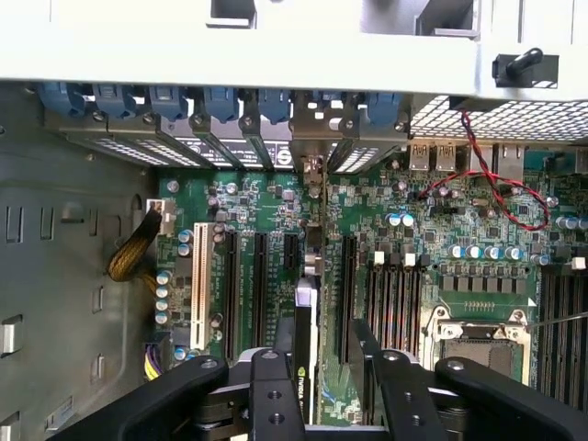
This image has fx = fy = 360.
1. For this photo, is pixel (383, 86) or the processor socket at (473, 335) closer to the camera?
Pixel (383, 86), I think.
2. Pixel (258, 315) vs pixel (342, 100), which is nearer the lens?
Pixel (342, 100) is in front.
3. For my depth test, please say which of pixel (493, 103) and pixel (40, 412) is the farther object.
The more distant is pixel (40, 412).
4. Give me the depth of pixel (344, 160). (in centimeters)
Its depth is about 19.3 cm.
5. How distant is pixel (258, 315) from the processor socket at (473, 335)? (in centimeters)
Around 15.3 cm.
6. Pixel (383, 86) is how far from pixel (40, 412)? (in centimeters)
Close to 18.8 cm.
7. Range to pixel (299, 80)? (in centimeters)
Approximately 10.4 cm.
